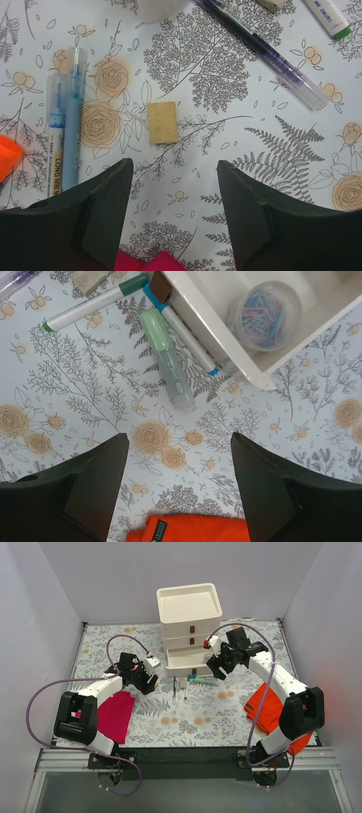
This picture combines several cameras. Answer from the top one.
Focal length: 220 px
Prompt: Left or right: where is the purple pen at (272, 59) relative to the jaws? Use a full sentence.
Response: To grasp the purple pen at (272, 59), the jaws have to slide right.

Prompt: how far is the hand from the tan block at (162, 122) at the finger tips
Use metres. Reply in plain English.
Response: Straight-line range from the fingertips to the tan block at (162, 122): 0.04 m.

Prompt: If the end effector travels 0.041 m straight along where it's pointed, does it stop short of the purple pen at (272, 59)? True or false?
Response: true

